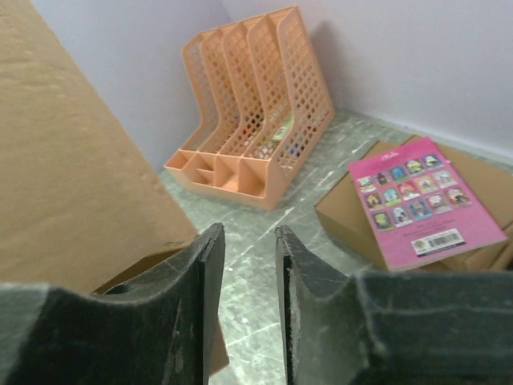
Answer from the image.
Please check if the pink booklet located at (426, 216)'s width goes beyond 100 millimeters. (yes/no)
yes
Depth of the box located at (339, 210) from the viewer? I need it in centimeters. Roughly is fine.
51 centimeters
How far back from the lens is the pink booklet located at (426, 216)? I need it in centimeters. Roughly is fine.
39 centimeters
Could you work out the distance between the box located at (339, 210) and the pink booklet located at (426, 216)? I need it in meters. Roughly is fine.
0.14 meters
